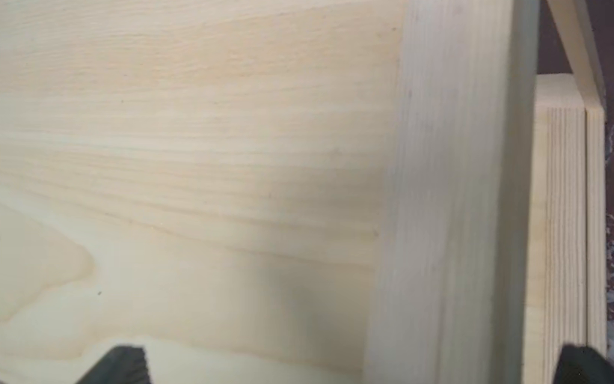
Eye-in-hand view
Q: how far is it the spot at (508,365) to the spot at (201,154)
Answer in m.
A: 0.095 meters
Q: Which is farther from the spot the photo was taken from, the spot at (201,154) or the spot at (102,150)?
A: the spot at (102,150)
Q: Which lies at the greater depth: the spot at (508,365) or the spot at (170,7)?
A: the spot at (170,7)
Q: In this picture, how far from the camera is the spot at (419,367), in m?
A: 0.098 meters
Q: Distance of the spot at (161,39) from the lens, in m?
A: 0.170 meters
Q: What's the range from the camera to the spot at (198,75), in m?
A: 0.156 meters
Q: What is the distance between the spot at (419,367) and the spot at (170,7), measured point to point, in m?
A: 0.133 meters
